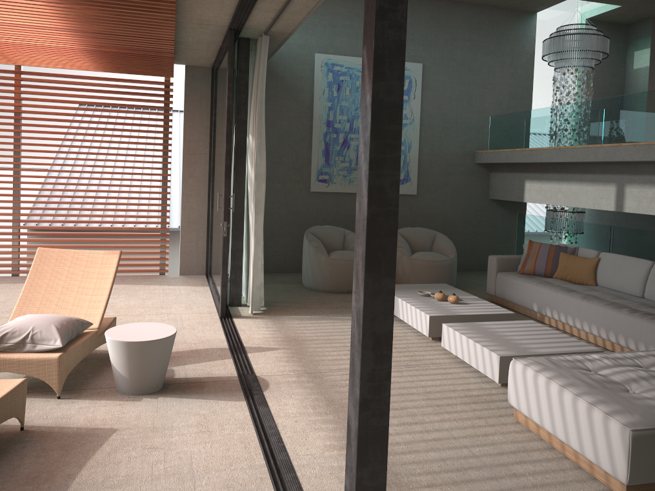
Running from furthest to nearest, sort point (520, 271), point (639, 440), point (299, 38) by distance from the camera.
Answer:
point (299, 38), point (520, 271), point (639, 440)

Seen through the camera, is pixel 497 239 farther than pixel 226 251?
Yes

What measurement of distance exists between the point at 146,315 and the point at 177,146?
8.93 m

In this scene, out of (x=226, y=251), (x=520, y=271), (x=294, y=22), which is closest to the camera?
(x=294, y=22)

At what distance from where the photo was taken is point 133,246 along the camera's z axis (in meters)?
8.02

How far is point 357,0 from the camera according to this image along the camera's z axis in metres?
8.32

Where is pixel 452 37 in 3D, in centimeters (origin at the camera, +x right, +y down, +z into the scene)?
(199, -330, 880)

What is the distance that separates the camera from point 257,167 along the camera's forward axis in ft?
19.5

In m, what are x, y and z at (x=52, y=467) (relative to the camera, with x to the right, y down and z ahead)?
(-1.39, 1.12, 2.98)

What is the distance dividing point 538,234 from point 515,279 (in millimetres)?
2626

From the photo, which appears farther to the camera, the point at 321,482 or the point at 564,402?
the point at 564,402

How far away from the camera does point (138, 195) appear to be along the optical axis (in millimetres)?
11569

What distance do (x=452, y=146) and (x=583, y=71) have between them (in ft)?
7.69

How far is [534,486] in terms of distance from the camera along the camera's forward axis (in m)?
2.94

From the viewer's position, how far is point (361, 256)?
6.80 ft

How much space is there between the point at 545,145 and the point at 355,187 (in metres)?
2.77

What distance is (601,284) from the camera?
247 inches

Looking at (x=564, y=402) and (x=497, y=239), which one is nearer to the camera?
(x=564, y=402)

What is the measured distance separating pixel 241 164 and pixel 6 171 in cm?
1169

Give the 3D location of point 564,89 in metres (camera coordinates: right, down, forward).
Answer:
(3.76, -2.47, 8.84)

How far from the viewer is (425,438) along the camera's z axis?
11.2 feet

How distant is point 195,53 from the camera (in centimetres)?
700

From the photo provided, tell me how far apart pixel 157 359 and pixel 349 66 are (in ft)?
19.2
